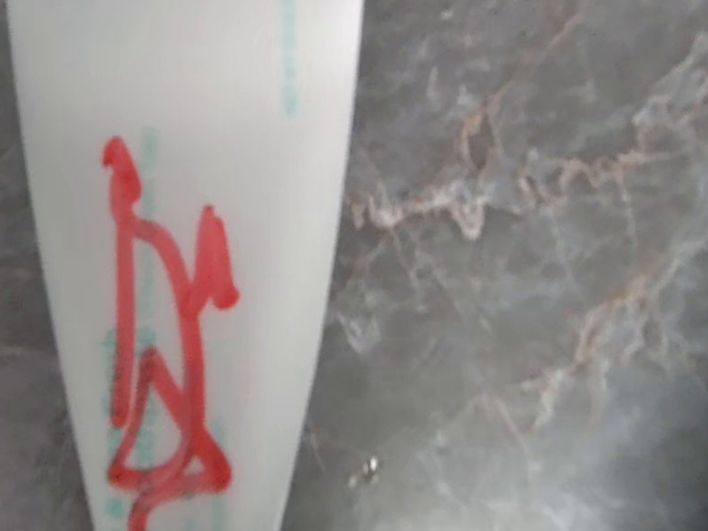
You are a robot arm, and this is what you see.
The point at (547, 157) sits 10.7 cm from the camera.
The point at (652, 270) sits 11.3 cm from the camera.
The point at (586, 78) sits 10.7 cm from the camera.
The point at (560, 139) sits 10.7 cm from the camera.
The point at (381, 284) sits 10.3 cm from the camera.
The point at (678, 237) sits 11.3 cm from the camera.
